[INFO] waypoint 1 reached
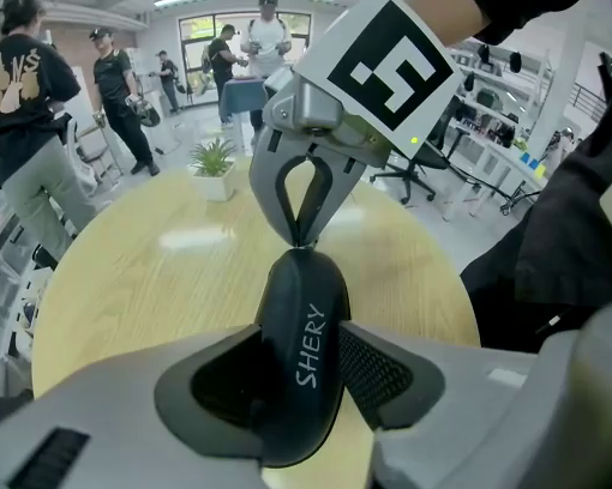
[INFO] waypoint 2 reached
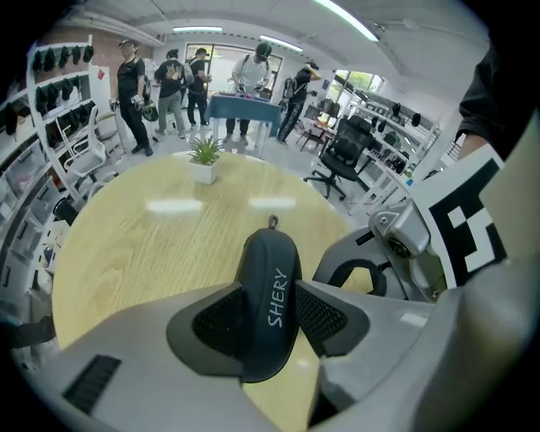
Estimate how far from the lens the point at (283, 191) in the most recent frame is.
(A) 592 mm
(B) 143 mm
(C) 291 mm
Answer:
C
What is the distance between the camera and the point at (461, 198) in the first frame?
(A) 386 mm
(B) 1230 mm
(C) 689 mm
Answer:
B
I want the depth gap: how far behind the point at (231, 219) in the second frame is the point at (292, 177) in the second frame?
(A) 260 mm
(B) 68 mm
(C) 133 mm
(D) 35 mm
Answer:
C
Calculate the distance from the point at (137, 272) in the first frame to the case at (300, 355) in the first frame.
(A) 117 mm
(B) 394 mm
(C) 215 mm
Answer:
C
